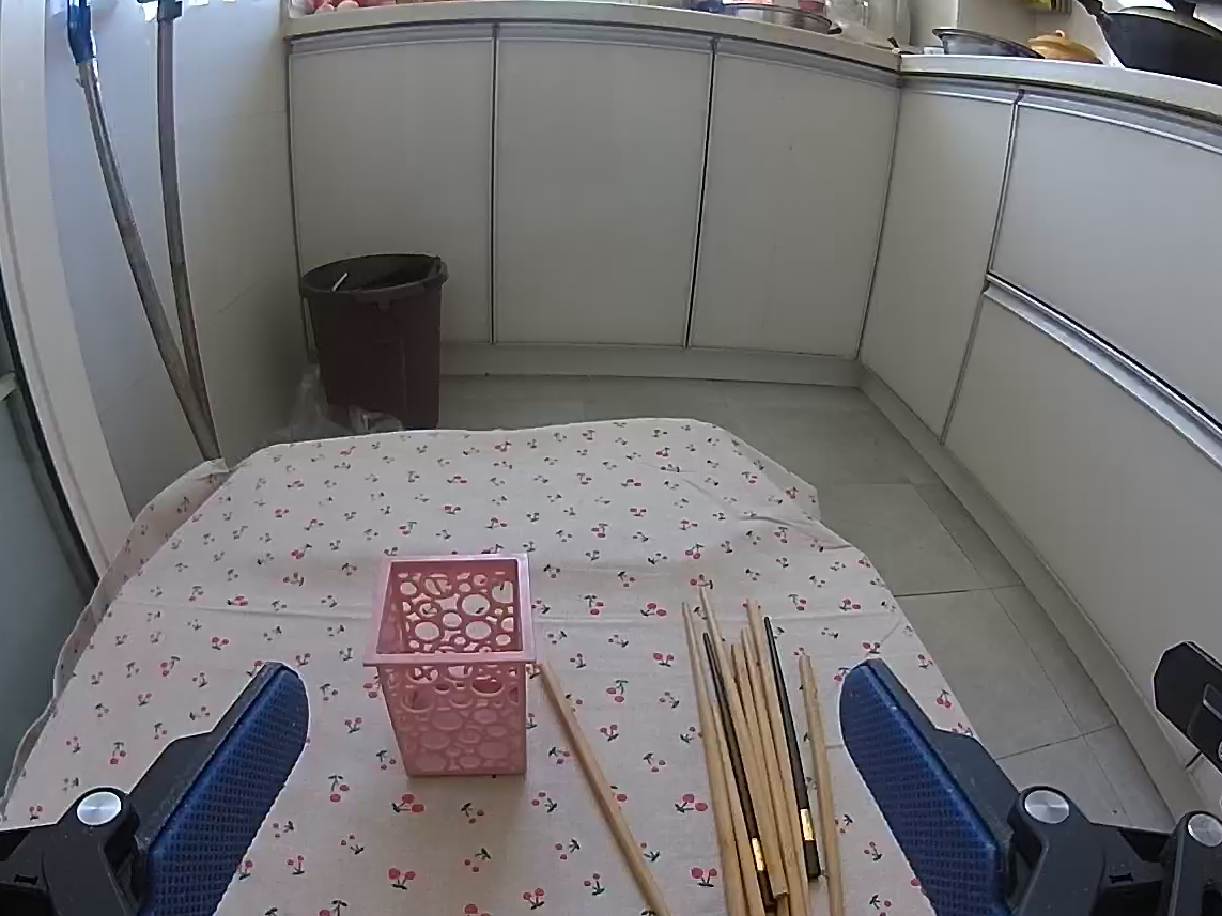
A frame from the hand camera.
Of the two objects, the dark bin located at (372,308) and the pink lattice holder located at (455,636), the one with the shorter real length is the pink lattice holder.
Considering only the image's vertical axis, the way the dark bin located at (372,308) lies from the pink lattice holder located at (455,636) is up.
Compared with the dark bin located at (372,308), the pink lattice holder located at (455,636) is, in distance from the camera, closer.
